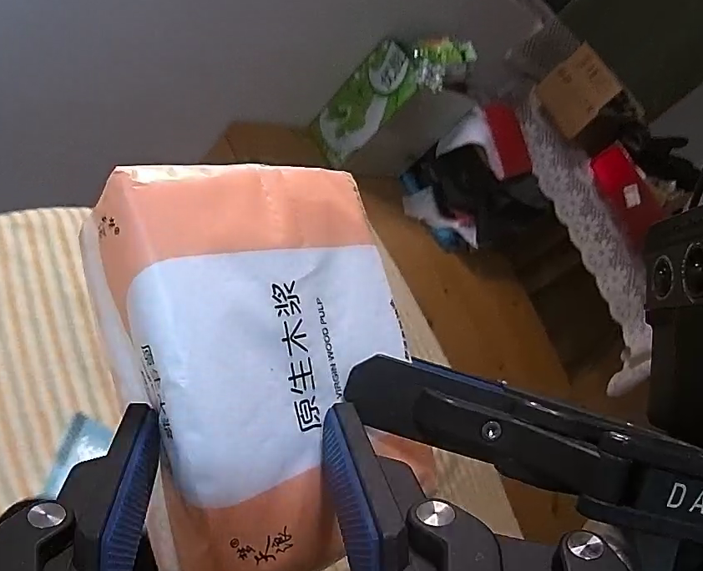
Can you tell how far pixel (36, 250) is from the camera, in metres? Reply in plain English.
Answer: Seen from the camera, pixel (36, 250) lies at a depth of 0.244 metres.
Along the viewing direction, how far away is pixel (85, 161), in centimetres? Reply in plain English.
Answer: The camera is separated from pixel (85, 161) by 69.2 centimetres.
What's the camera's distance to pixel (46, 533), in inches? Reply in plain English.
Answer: Pixel (46, 533) appears at a camera distance of 2.5 inches.
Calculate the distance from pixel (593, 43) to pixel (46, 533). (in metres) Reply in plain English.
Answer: The real-world distance between pixel (593, 43) and pixel (46, 533) is approximately 1.176 metres.
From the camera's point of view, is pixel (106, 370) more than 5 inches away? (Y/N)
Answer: Y
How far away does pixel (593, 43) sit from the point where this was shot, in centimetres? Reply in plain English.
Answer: From the lens, pixel (593, 43) is about 92.6 centimetres away.
